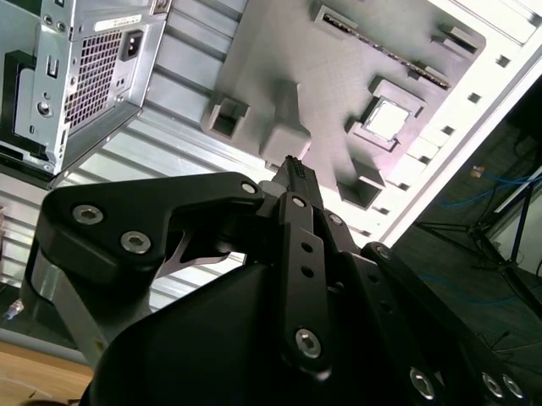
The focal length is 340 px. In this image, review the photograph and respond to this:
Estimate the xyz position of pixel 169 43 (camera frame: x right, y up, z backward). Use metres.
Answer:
(-0.099, 0.156, -0.330)

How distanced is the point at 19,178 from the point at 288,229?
0.209 m

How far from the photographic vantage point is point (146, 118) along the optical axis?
1.223ft

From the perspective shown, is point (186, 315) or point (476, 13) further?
point (476, 13)

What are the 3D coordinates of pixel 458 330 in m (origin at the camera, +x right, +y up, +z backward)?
(0.055, -0.038, -0.096)

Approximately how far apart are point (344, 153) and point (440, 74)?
122 millimetres

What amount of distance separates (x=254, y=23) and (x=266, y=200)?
249 millimetres

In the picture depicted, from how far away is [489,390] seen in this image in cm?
7.9

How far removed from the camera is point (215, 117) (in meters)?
0.324

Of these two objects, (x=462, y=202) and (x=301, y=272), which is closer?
(x=301, y=272)

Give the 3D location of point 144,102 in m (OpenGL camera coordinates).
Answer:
(-0.137, 0.106, -0.363)

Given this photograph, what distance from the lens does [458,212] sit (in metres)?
1.413

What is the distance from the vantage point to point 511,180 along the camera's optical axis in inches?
51.96

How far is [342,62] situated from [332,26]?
0.145 ft

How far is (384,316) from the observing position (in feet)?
0.267

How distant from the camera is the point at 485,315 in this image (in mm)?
1761

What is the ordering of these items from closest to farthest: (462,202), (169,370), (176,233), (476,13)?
(169,370) → (176,233) → (476,13) → (462,202)

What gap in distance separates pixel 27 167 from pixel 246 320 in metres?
0.217

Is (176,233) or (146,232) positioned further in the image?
(176,233)

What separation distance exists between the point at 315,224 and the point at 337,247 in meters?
0.019

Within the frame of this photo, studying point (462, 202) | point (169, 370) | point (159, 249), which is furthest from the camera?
point (462, 202)

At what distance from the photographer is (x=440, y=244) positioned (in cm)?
148.4

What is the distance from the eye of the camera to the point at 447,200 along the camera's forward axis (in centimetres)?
139.0
